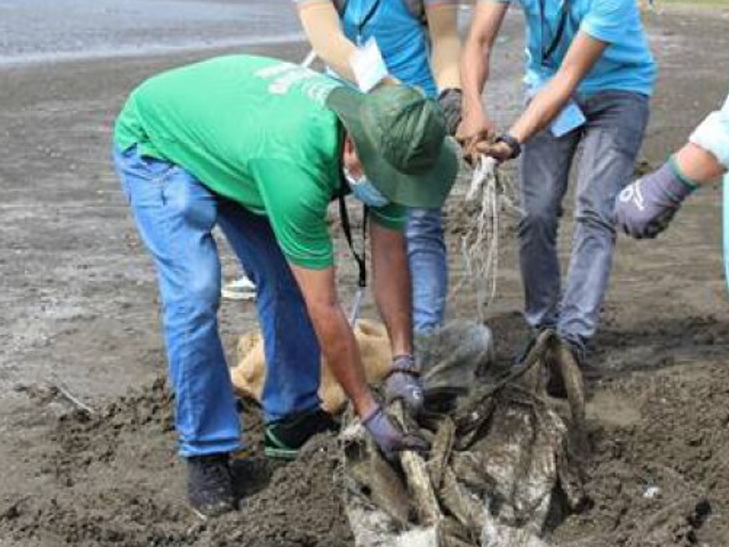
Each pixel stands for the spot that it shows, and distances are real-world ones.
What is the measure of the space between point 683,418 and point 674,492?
0.66 meters

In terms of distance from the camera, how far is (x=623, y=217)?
3.13 meters

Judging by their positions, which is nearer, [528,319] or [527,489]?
[527,489]

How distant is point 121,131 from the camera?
14.3 ft

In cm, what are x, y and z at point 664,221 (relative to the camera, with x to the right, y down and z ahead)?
(70, -12, 309)

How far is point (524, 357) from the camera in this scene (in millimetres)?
4812

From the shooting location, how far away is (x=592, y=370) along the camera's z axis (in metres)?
5.50

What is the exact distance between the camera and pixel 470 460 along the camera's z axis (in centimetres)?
404

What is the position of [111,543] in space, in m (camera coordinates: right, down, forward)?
(-0.76, 0.82, 3.97)

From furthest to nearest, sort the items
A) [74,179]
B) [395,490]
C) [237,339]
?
1. [74,179]
2. [237,339]
3. [395,490]

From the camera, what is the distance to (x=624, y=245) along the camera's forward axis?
7765mm

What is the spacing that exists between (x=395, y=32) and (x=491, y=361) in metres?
1.30

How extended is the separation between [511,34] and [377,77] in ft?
78.2

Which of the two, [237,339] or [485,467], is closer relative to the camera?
[485,467]

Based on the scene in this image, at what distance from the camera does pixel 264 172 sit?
12.4 ft

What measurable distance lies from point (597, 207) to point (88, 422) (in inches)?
84.9

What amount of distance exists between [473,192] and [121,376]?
1724 millimetres

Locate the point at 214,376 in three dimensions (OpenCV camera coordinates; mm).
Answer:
(-478, 327, 4192)

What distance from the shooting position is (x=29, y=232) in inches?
313

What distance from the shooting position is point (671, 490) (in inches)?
167

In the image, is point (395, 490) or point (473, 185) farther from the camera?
point (473, 185)

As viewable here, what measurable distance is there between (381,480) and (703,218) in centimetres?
519

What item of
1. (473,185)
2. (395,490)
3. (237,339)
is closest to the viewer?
(395,490)
